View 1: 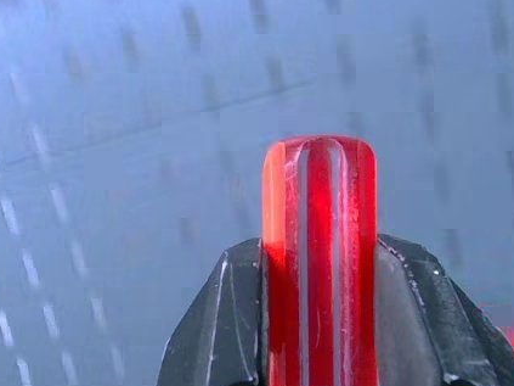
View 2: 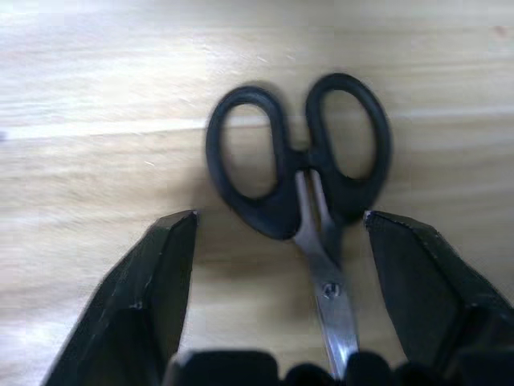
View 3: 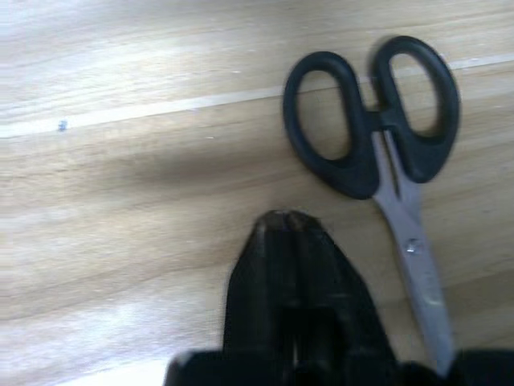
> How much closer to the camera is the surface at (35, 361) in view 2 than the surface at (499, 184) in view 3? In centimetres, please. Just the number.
2.3
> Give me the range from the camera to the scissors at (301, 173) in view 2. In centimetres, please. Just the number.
11.1
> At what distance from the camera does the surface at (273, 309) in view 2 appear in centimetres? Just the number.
10.7
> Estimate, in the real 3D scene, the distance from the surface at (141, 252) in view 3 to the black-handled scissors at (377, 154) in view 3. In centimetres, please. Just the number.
8.9
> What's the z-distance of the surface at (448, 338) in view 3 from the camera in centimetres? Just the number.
10.9
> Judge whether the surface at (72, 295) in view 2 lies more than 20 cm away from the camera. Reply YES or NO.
NO
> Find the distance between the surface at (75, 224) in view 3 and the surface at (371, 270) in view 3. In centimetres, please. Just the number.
10.2
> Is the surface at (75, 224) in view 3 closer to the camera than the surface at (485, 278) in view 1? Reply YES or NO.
YES
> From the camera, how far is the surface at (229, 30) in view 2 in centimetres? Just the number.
11.9
